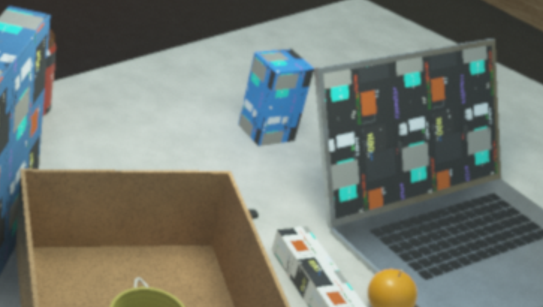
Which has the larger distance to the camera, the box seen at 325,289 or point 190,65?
point 190,65
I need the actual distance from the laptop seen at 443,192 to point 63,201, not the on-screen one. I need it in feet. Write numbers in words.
two feet
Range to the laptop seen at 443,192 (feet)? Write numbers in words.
four feet
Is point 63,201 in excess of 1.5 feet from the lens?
yep
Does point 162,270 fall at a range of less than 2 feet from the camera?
nope
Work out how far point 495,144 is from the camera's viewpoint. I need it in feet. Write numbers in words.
five feet
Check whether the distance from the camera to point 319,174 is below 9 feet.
yep
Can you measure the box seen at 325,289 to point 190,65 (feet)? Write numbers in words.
two feet
